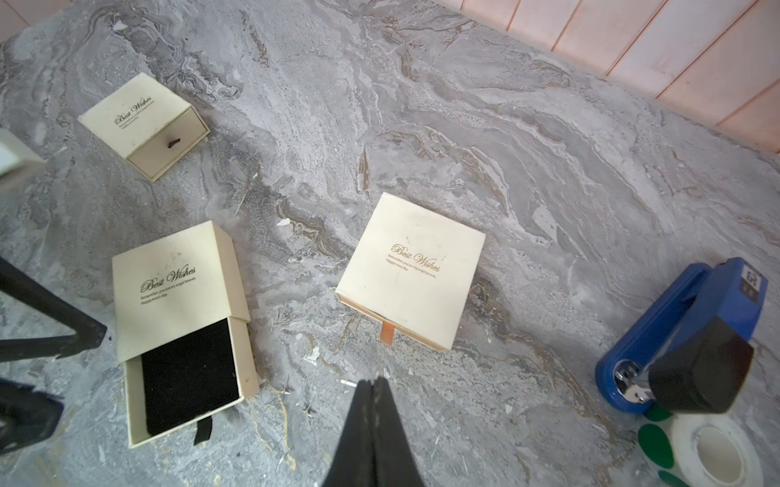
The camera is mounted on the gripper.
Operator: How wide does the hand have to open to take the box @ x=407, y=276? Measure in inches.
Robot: 3.6 inches
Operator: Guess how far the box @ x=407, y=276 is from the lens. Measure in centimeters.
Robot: 21.2 centimeters
